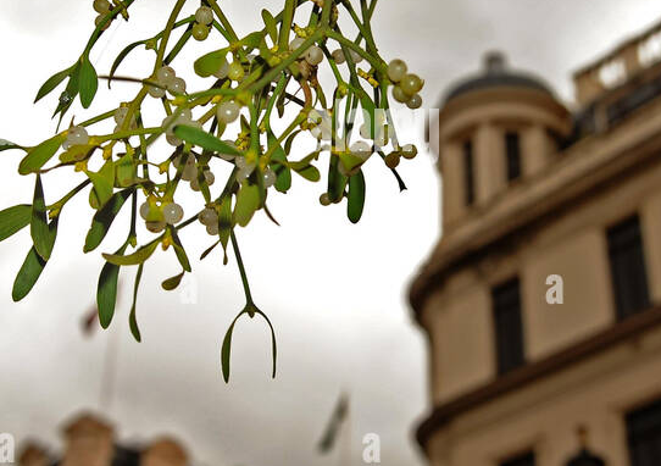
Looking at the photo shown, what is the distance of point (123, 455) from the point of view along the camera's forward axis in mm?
36328

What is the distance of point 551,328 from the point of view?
1921 cm

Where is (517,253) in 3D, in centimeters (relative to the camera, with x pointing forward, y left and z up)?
(2058, -362, -38)

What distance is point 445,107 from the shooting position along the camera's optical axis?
2253 cm

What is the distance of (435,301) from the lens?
21.7 metres

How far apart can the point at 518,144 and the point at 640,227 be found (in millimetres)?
4215

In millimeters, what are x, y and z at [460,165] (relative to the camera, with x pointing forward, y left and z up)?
(22695, -2773, 1447)

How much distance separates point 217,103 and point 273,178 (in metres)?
0.18

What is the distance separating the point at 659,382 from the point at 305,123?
16.5m

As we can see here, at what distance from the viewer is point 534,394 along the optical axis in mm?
18879

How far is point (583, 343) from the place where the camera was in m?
18.3

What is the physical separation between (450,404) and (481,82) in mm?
7089

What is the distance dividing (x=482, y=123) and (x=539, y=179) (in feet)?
7.19

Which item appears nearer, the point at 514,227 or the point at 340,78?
the point at 340,78

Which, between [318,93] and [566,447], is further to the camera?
[566,447]

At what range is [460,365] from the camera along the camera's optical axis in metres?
20.4

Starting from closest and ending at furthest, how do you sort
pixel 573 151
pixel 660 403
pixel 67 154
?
pixel 67 154 → pixel 660 403 → pixel 573 151

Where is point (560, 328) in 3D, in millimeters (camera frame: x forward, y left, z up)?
(19109, -4119, -1708)

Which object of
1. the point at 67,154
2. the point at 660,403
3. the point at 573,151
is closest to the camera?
the point at 67,154

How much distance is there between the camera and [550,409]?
18.5 m

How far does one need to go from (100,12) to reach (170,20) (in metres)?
0.10

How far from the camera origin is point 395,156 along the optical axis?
1.72 meters
